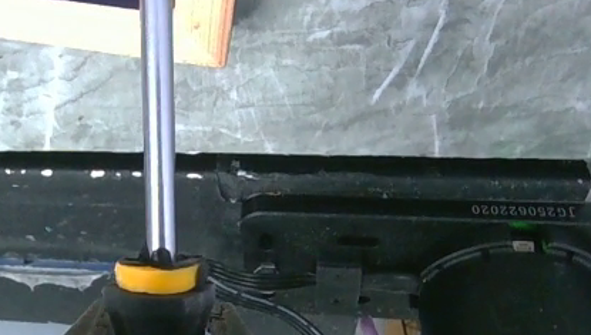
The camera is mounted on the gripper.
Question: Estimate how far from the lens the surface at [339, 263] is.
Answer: 25.6 cm.

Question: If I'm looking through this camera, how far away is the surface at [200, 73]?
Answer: 19.7 cm.

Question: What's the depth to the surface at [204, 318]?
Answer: 11.7 cm.

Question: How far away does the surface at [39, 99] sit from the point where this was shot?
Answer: 20.6 cm.

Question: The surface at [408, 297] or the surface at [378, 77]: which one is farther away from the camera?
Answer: The surface at [408, 297].

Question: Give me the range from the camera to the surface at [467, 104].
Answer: 20.5 cm.

